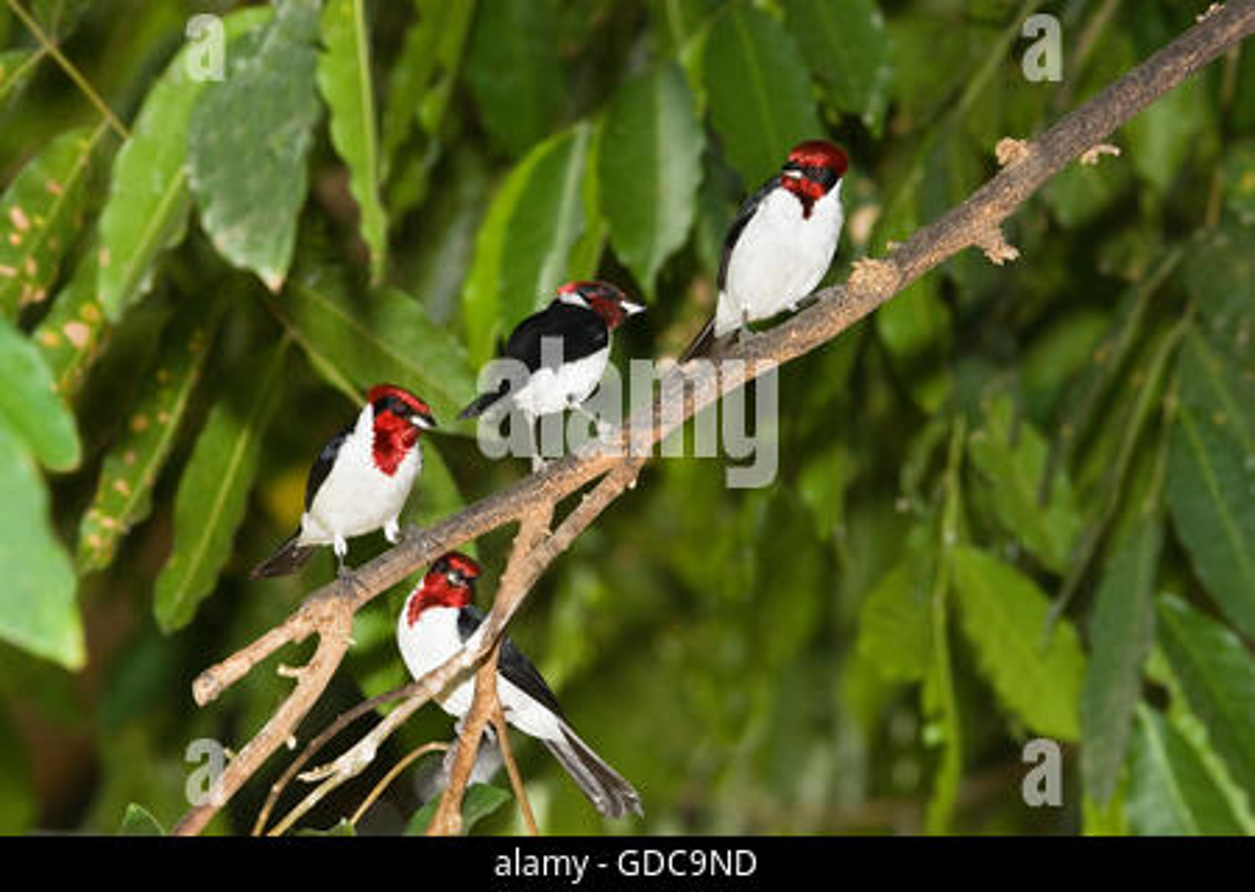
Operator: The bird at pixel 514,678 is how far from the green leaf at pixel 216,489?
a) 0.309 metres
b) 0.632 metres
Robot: a
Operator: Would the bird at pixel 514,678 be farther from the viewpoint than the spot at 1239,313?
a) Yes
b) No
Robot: b
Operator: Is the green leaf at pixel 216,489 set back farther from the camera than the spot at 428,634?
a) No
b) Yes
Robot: b
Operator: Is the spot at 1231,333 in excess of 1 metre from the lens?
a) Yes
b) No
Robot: a
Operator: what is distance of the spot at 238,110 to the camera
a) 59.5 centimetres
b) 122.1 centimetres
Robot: b
